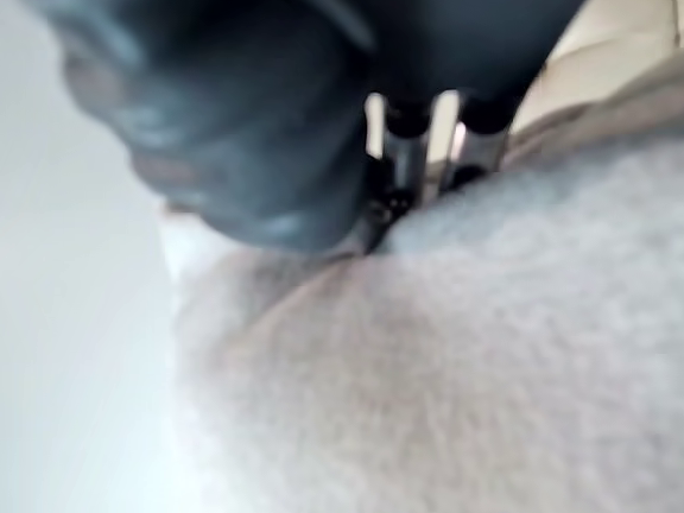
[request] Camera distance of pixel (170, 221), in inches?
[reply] That's 4.7 inches.
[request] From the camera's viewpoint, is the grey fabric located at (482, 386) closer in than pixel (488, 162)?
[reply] yes
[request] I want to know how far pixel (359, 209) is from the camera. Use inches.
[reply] Looks like 3.3 inches.
